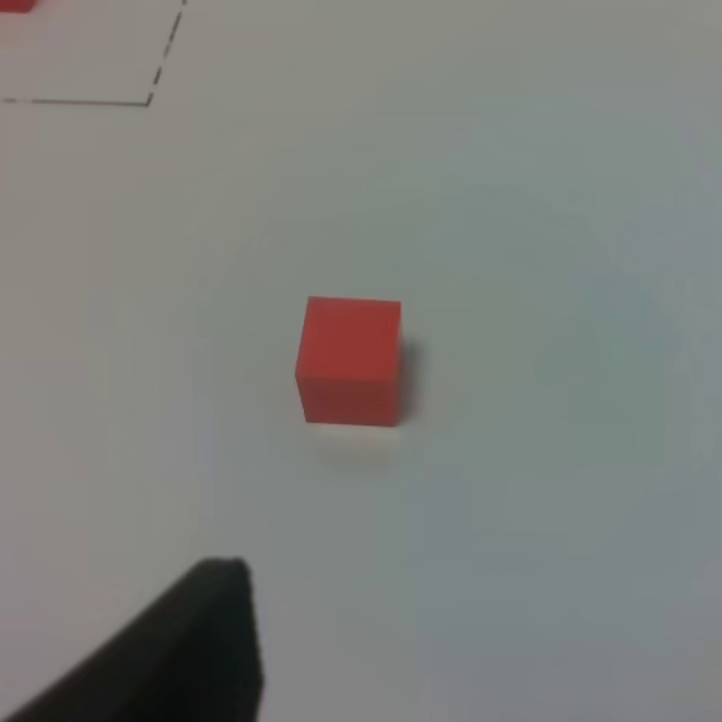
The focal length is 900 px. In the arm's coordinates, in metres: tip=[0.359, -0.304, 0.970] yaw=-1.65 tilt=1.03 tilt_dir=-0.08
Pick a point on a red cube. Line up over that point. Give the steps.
Red cube: at (349, 363)
Spot straight below the gripper: below the image
Offset right in the image ≈ -0.053 m
Offset up in the image ≈ 0.178 m
Image right, in the arm's axes = (cos(yaw), sin(yaw)) = (cos(-1.65), sin(-1.65)) = (-0.079, -0.997)
Image up, in the arm's axes = (-sin(yaw), cos(yaw)) = (0.997, -0.079)
Move = offset right × image right + offset up × image up = -0.053 × (-0.079, -0.997) + 0.178 × (0.997, -0.079) = (0.182, 0.039) m
Goal = tip + move = (0.359, -0.304) + (0.182, 0.039) = (0.541, -0.265) m
Length of the move = √(0.182² + 0.039²) = 0.186 m
Lined up to begin with (within 0.02 m)? 0.186 ≥ 0.02, so no
